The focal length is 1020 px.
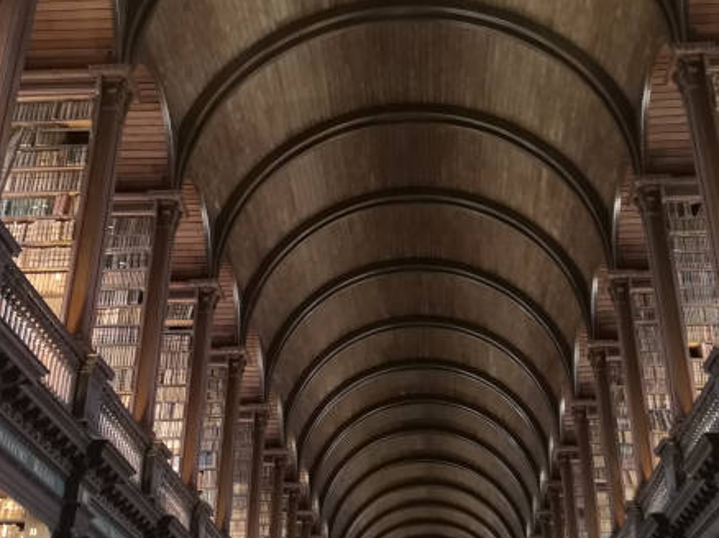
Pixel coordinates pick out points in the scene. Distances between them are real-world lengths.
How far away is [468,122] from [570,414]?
762 cm

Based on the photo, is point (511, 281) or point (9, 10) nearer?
point (9, 10)

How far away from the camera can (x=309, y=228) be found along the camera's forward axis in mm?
19284

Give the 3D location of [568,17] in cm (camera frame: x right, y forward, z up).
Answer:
(287, 1415, 345)

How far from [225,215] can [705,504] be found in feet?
29.4

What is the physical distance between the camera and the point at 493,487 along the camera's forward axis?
33.0m

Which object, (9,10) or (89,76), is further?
(89,76)

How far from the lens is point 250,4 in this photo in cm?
1394

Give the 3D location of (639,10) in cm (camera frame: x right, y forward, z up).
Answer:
(350, 1291, 323)

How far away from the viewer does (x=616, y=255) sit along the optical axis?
15919mm

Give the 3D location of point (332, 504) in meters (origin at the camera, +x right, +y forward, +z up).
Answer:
(-0.86, 31.96, -7.45)

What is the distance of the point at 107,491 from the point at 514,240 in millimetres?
11811

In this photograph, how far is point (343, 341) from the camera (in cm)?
2423

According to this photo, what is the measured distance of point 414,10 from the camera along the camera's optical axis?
48.5 ft

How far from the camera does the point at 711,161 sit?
10594mm

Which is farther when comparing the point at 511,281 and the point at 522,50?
the point at 511,281

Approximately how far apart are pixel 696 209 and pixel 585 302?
4776 mm

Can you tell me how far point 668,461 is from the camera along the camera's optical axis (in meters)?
11.7

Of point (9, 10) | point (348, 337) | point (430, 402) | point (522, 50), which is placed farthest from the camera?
point (430, 402)

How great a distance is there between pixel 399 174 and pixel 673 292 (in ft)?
25.8

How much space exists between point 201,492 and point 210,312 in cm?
276

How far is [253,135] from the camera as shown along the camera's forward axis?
647 inches

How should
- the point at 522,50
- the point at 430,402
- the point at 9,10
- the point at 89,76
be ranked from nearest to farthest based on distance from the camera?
1. the point at 9,10
2. the point at 89,76
3. the point at 522,50
4. the point at 430,402
